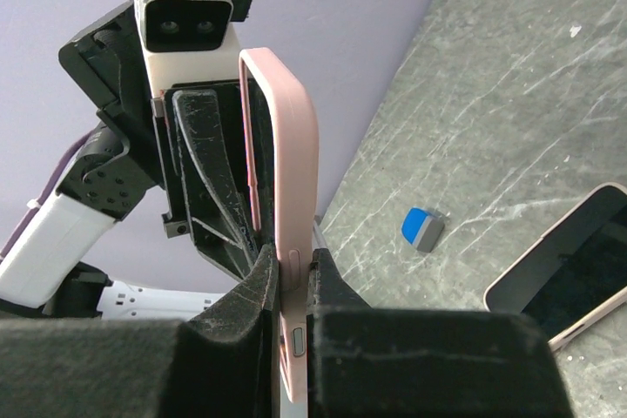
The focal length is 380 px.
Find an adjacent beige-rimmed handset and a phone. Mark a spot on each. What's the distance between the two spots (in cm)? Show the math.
Adjacent beige-rimmed handset: pixel (294, 130), depth ≈ 10.2 cm
Phone: pixel (605, 252), depth ≈ 27.5 cm
Difference across the image ≈ 22.4 cm
Depth difference = 27.5 - 10.2 = 17.3 cm
Total distance = √(difference across the image² + depth difference²) = √(22.4² + 17.3²) = 28.3 cm
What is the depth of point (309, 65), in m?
0.664
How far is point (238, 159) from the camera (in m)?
0.215
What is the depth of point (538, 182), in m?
0.356
